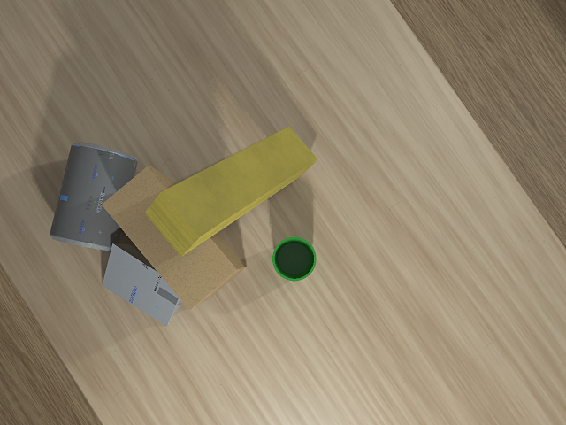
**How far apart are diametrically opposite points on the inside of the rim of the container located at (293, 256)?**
4.3 cm.

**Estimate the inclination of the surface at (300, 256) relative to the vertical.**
90 deg.

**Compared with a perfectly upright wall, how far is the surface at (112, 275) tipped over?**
43 deg.

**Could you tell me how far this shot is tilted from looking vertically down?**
4 deg.

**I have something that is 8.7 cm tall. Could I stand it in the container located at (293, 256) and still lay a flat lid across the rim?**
No.

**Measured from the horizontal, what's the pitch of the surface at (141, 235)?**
0 deg.

